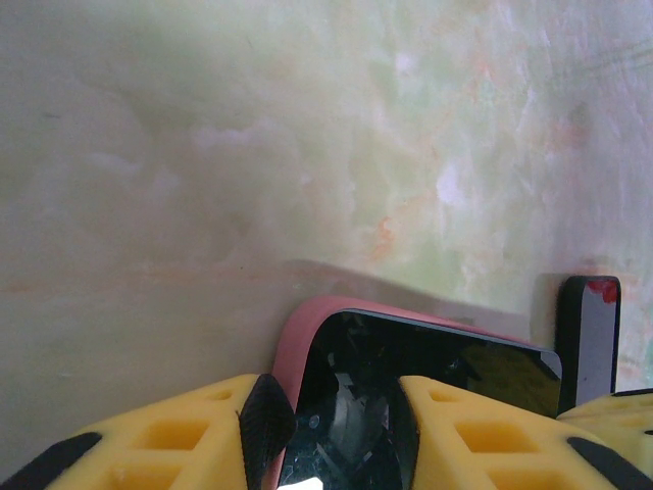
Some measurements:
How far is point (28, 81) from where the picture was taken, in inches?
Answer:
About 2.6 in
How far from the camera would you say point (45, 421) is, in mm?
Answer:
About 70 mm
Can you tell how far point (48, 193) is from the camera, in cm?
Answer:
About 6.9 cm
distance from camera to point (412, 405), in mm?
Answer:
About 76 mm
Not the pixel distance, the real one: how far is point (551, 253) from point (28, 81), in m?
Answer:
About 0.229 m
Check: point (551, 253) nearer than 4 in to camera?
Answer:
Nope
